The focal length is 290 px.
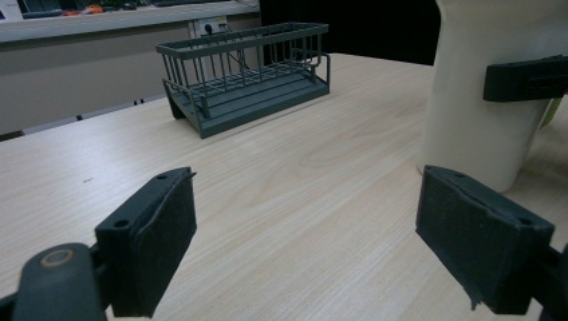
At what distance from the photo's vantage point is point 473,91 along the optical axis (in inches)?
7.91

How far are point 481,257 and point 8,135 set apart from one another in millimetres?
1690

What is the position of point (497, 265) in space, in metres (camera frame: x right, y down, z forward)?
(0.048, 0.024, 0.065)

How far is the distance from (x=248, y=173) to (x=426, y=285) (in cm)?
17.9

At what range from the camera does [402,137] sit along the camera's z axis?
0.335 metres

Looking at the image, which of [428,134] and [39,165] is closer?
[428,134]

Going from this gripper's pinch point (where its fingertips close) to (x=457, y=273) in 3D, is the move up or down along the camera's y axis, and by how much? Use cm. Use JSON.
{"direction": "down", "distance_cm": 2.3}

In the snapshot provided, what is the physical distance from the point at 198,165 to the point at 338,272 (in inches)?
7.40

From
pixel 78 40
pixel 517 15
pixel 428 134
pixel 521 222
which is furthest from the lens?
pixel 78 40

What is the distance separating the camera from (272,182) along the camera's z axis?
0.272 m

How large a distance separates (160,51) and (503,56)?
0.351 m

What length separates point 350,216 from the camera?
0.744ft

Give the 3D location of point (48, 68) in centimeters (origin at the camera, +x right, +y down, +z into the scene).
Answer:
(-100.9, -39.5, 123.8)

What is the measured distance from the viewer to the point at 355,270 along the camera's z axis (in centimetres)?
18.3

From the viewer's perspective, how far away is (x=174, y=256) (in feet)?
0.281

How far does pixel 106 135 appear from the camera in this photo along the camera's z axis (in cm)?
39.0

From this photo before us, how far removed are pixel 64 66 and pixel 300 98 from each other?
4.374 feet

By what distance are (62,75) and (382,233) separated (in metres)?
1.559

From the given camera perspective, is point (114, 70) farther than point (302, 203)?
Yes

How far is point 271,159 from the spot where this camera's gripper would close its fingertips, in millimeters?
196

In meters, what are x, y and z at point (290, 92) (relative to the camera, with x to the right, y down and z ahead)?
(0.009, -0.103, 0.441)

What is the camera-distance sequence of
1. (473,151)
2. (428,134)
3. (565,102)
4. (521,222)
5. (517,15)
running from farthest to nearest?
(565,102) → (428,134) → (473,151) → (517,15) → (521,222)

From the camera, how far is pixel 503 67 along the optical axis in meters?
0.177

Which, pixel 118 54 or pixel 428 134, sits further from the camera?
pixel 118 54

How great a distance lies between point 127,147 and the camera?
35.4cm

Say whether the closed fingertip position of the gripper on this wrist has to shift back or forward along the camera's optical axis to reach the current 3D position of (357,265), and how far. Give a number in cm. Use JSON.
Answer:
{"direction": "forward", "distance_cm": 7.3}

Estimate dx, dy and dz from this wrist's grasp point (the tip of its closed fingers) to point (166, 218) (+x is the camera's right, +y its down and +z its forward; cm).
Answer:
(-4.2, 0.9, -3.4)
